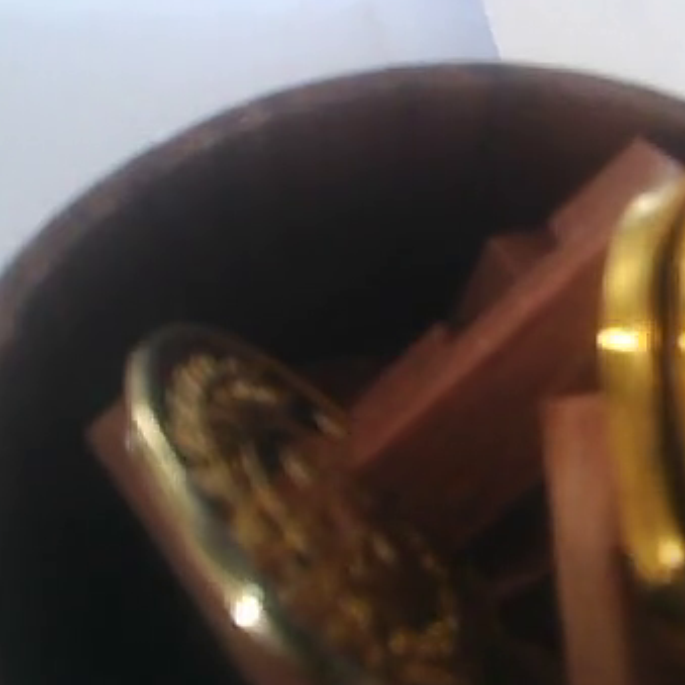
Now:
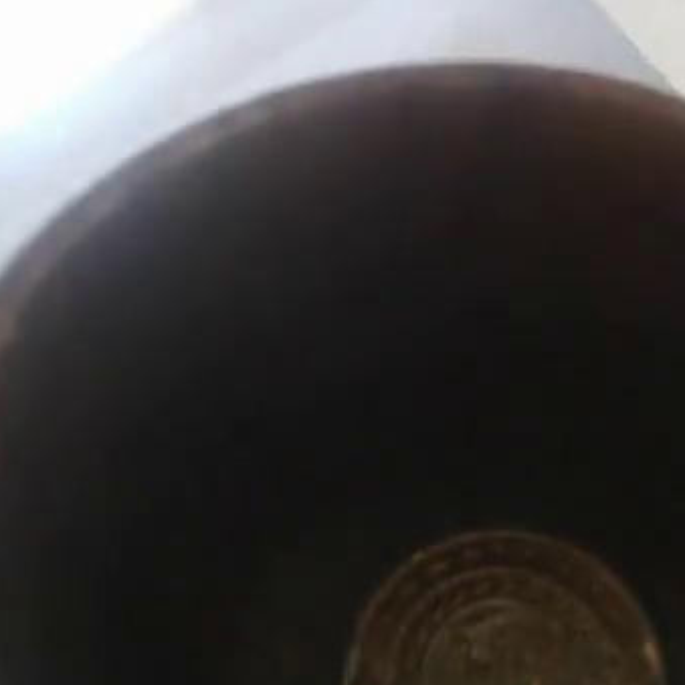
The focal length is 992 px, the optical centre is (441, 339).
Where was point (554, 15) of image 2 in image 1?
[446, 30]
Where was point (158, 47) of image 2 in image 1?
out of view
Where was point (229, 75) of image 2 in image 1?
out of view
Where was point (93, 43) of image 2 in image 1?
out of view
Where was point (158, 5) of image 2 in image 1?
out of view
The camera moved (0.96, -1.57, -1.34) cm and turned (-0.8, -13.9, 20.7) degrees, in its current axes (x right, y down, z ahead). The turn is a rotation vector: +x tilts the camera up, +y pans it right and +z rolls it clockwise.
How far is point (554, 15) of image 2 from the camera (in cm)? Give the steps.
In image 1: (446, 30)
Lens distortion: small
Corrected for the turn = (446, 30) rotated by (0.8, 13.9, -20.7) degrees = (570, -16)
Shift in y = -16 - 15 = -31 px
Pixels from centre = -16 - 339 = -355 px
Depth = (focal length * move down - pixels from centre * move ahead) / shift = (992 * (-1.57) - (-355) * (-1.34)) / (-31) = (-1557.44 - 475.7) / (-31) = -2033.14 / (-31) = 65.6 cm
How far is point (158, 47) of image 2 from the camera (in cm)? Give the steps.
In image 1: out of view, so can't triangulate
Depth by eye ≈ 72.1 cm
